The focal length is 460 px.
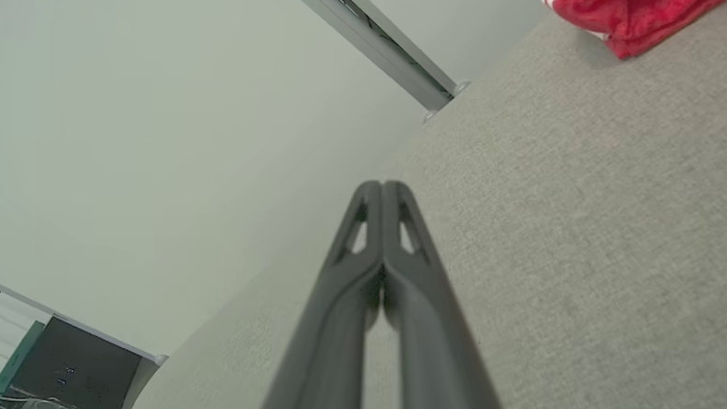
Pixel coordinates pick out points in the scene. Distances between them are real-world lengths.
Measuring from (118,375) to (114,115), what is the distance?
6.218 feet

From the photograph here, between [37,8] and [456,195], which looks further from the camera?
[37,8]

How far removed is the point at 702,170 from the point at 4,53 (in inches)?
36.23

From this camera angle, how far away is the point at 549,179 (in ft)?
0.82

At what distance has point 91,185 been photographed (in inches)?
34.48

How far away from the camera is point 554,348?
19.4cm

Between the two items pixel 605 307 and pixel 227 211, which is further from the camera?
pixel 227 211

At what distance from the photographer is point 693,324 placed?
0.16 m

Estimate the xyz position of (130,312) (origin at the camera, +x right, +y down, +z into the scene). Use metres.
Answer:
(-0.557, 0.257, 1.124)

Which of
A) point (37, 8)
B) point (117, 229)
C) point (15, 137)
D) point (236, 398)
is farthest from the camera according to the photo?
point (117, 229)

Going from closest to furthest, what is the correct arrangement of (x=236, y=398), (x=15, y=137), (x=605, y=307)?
(x=605, y=307) < (x=236, y=398) < (x=15, y=137)

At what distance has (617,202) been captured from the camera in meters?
0.21

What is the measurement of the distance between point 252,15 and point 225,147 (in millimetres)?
247

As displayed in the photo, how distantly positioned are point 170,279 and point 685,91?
41.02 inches

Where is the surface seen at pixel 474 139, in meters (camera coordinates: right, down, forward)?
(0.085, -0.050, 0.342)

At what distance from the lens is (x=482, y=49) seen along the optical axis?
0.68 m

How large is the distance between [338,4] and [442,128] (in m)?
0.35

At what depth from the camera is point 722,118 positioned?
0.19 meters

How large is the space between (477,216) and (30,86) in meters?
0.81

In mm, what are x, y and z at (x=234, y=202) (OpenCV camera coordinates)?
(-251, -6, 891)

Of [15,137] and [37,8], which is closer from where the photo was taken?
[37,8]

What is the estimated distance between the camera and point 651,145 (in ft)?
0.69

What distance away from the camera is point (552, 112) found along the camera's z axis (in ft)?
0.93
